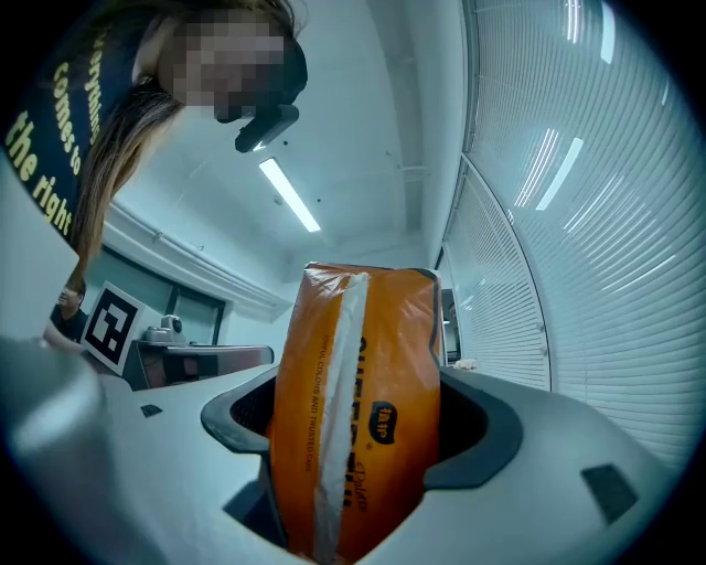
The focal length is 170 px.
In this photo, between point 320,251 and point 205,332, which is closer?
point 205,332

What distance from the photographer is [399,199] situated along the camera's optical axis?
248.0 centimetres

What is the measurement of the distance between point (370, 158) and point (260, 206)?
1944 mm

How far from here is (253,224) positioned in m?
2.796

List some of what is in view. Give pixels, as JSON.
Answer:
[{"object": "orange packet", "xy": [359, 420]}]

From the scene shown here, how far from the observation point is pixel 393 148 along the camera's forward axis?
5.827ft

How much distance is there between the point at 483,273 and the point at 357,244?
8.900 ft

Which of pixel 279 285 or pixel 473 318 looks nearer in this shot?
pixel 473 318

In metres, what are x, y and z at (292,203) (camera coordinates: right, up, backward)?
(-0.799, 1.033, -1.926)

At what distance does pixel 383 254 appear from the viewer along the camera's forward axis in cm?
323.5

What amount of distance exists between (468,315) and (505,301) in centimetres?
60.3

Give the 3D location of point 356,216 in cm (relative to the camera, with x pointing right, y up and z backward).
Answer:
(2.1, 127.1, -298.5)

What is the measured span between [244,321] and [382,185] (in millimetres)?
3284

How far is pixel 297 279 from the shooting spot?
3522 mm

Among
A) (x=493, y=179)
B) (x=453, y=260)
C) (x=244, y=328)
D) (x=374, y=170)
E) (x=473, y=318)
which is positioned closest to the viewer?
(x=493, y=179)

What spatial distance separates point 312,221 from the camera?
2.239 metres

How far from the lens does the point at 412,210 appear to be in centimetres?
282.8

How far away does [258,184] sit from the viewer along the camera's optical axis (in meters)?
2.120
